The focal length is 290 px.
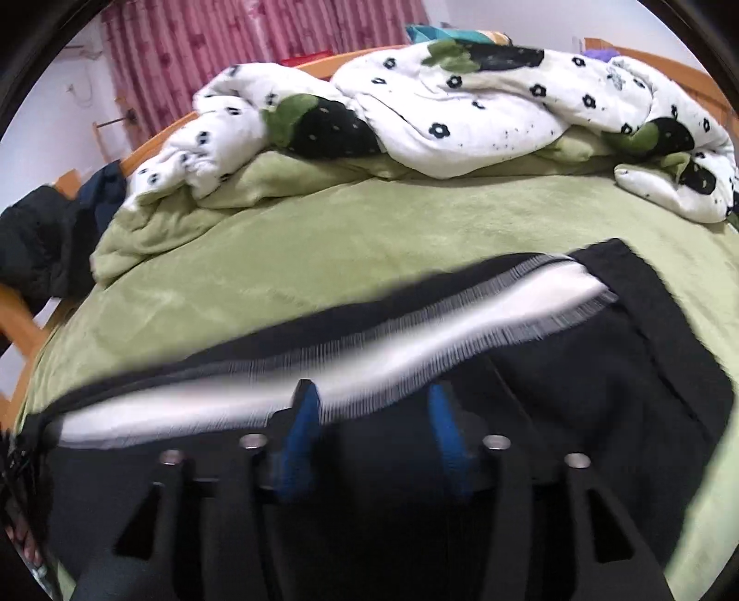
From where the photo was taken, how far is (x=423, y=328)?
0.19 m

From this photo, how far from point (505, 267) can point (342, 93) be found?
0.39 m

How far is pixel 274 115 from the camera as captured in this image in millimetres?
355

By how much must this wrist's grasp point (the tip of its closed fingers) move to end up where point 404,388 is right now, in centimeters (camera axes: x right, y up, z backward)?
(1.6, -0.7, -3.5)

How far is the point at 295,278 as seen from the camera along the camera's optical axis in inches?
10.56

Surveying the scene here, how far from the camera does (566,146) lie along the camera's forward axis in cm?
30.8

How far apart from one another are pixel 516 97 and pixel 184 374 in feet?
1.77

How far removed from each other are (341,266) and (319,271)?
0.070 ft

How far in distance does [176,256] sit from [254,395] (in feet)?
1.28

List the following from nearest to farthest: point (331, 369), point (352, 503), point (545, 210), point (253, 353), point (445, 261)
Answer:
point (352, 503)
point (331, 369)
point (253, 353)
point (445, 261)
point (545, 210)

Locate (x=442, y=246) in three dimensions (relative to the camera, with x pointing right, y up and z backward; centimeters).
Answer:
(6.4, 6.4, -25.8)

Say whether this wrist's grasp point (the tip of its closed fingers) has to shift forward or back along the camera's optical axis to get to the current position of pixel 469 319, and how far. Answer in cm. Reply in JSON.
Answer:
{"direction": "forward", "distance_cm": 6.2}

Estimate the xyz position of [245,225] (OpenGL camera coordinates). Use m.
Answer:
(-0.203, 0.141, -0.402)

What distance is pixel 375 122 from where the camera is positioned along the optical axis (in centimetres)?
34.3

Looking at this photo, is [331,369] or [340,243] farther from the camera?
[340,243]

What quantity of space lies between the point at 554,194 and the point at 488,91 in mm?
186

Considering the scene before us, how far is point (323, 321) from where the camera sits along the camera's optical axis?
0.21 m

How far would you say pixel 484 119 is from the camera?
0.987ft

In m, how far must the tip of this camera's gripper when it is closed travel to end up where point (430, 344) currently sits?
0.07

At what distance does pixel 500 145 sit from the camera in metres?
0.31

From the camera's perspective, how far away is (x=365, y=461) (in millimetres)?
134

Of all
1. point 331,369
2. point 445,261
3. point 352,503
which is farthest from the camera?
point 445,261

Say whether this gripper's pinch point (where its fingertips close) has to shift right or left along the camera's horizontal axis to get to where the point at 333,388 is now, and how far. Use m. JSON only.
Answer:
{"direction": "left", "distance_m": 0.027}

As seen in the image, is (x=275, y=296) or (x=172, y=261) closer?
(x=275, y=296)

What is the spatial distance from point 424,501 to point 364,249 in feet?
0.74

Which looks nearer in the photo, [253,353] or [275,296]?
[253,353]

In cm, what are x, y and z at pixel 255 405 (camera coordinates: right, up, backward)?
(-8.1, -6.2, -17.5)
